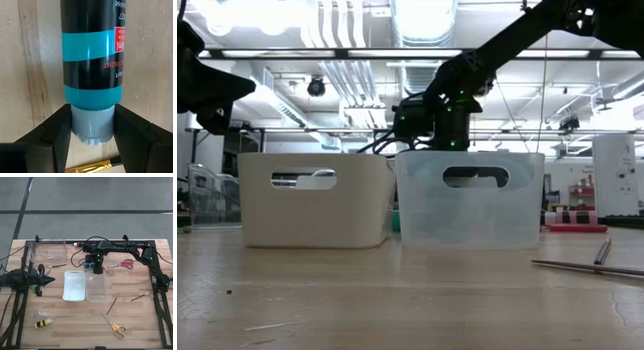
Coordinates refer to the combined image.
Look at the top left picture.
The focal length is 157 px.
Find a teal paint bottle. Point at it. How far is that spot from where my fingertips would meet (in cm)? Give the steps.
Where the fingertips would meet: at (94, 113), depth ≈ 10.9 cm
Teal paint bottle: at (92, 53), depth ≈ 7.7 cm
Forward = object depth - fingertip depth = 7.7 - 10.9 = -3.2 cm
Right of the fingertips ≈ -0.4 cm
Down from the fingertips ≈ -3.5 cm
Straight-line distance = sqrt(forward^2 + right^2 + down^2) = sqrt((-3.2)^2 + (-0.4)^2 + (-3.5)^2) = 4.8 cm
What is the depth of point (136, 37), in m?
0.104
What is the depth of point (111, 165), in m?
0.128
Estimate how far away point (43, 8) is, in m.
0.097
